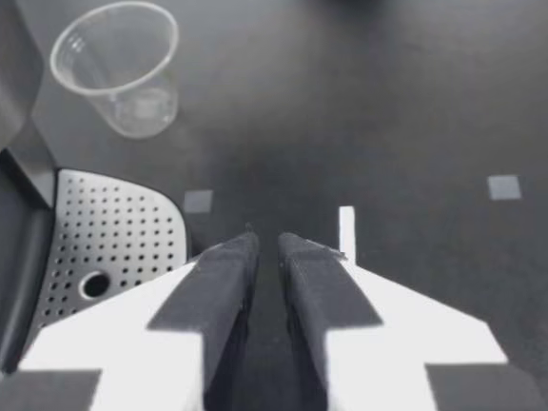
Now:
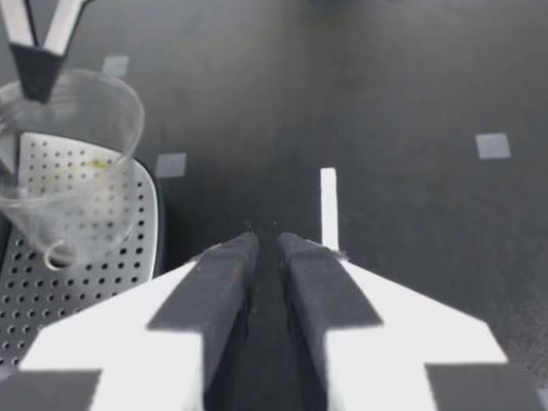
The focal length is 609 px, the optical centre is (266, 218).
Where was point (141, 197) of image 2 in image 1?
[170, 232]
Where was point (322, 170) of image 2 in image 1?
[341, 208]
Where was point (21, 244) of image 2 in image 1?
[57, 275]
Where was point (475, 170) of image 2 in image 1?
[486, 211]
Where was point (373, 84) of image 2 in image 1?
[390, 127]
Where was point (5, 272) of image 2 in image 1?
[42, 301]
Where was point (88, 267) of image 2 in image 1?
hidden
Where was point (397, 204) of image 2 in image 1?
[411, 241]
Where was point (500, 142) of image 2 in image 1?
[511, 184]
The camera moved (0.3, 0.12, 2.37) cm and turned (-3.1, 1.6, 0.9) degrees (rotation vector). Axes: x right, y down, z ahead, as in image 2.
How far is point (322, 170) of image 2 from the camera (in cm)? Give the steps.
In image 1: (341, 208)
Lens distortion: small
With the camera's turn undone = (341, 208) rotated by (3.1, -1.6, -0.9) degrees = (324, 174)
Parallax in y = 174 − 170 = 4 px, too small to triangulate
Depth by eye ≈ 40.8 cm
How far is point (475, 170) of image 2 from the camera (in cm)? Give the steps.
In image 1: (486, 211)
Lens distortion: small
With the camera's turn undone = (486, 211) rotated by (3.1, -1.6, -0.9) degrees = (467, 175)
Parallax in x = 467 − 475 = -8 px, too small to triangulate
Depth by eye ≈ 38.9 cm
